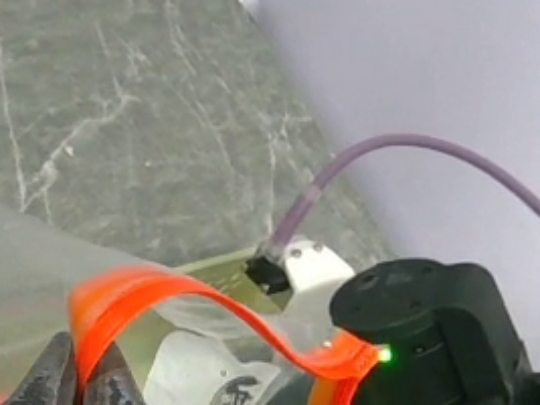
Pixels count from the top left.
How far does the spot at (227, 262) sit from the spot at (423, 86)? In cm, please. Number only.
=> 40.9
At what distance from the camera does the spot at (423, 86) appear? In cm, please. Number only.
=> 87.4
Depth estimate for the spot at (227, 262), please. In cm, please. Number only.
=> 54.5
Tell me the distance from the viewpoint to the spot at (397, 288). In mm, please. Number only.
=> 374
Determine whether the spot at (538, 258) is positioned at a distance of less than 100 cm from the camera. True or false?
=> true
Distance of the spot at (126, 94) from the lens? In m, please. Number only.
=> 0.727
